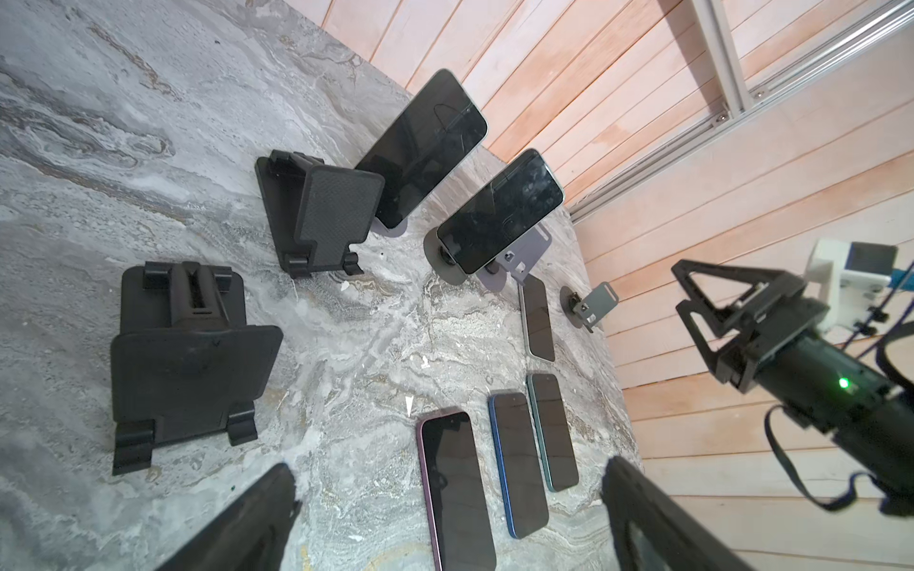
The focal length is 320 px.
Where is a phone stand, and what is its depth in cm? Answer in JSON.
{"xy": [192, 361], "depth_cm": 16.3}
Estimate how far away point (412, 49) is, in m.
0.516
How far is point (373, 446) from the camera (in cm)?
29.2
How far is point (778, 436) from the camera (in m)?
0.551
